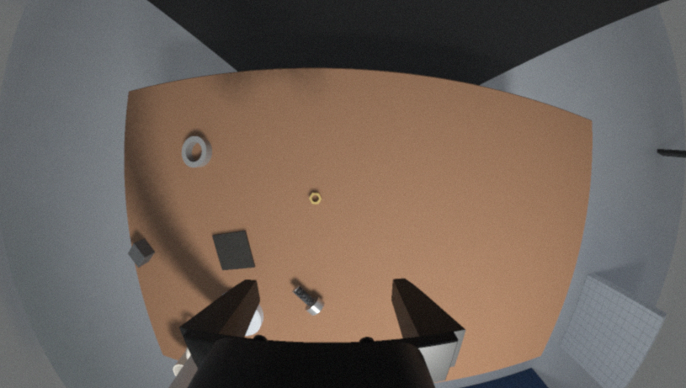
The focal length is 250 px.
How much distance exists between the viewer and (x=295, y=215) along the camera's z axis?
0.376 meters

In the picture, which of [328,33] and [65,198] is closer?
[328,33]

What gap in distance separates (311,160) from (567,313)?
6.336 ft

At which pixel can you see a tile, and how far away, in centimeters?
[233, 250], 37.8 centimeters

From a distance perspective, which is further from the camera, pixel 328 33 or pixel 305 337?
pixel 328 33

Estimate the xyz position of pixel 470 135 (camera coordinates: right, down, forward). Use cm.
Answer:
(20.3, -9.4, 36.0)

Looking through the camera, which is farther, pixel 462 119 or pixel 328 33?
pixel 328 33

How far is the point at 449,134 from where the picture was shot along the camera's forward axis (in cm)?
36.0

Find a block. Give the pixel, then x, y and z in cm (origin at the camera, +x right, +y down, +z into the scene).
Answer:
[140, 252], at (-36.8, 10.6, 35.0)

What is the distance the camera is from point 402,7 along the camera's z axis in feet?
1.471

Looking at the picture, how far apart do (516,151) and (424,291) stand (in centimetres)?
29.1

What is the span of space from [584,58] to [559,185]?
1424 millimetres

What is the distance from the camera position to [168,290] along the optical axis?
15.60 inches

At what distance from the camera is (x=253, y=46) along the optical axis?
2.199ft

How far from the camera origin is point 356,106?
355 millimetres

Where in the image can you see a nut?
[315, 194]

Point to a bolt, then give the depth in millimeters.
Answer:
(311, 301), 373 millimeters

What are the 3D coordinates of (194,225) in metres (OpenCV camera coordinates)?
(-0.252, 0.054, 0.378)

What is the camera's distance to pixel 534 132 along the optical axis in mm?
358

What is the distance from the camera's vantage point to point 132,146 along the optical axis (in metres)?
0.358

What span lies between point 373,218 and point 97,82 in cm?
174.0
